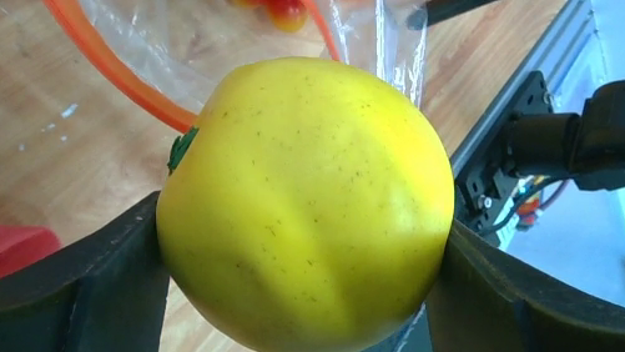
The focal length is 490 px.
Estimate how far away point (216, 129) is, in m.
0.109
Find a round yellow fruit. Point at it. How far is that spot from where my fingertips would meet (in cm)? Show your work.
Where the fingertips would meet: pixel (299, 210), depth ≈ 14.9 cm
Round yellow fruit: pixel (303, 214), depth ≈ 10.2 cm
Forward = object depth - fingertip depth = 10.2 - 14.9 = -4.7 cm
Right of the fingertips ≈ 0.1 cm
Down from the fingertips ≈ -0.5 cm
Total distance = √(forward² + right² + down²) = √((-4.7)² + 0.1² + (-0.5)²) = 4.7 cm
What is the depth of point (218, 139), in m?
0.108
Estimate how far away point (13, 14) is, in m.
0.210
